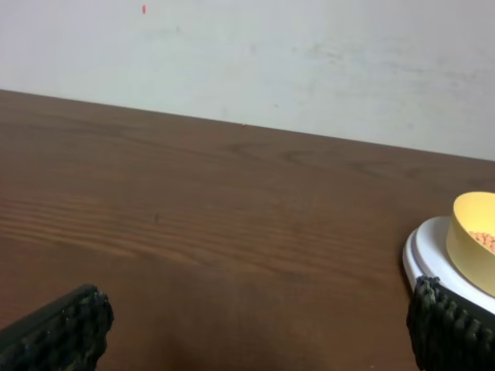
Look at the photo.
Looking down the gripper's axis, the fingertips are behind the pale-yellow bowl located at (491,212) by 224 mm.
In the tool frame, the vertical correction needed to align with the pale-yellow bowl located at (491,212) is 102 mm down.
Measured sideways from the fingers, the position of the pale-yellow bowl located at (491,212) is 236 mm right.
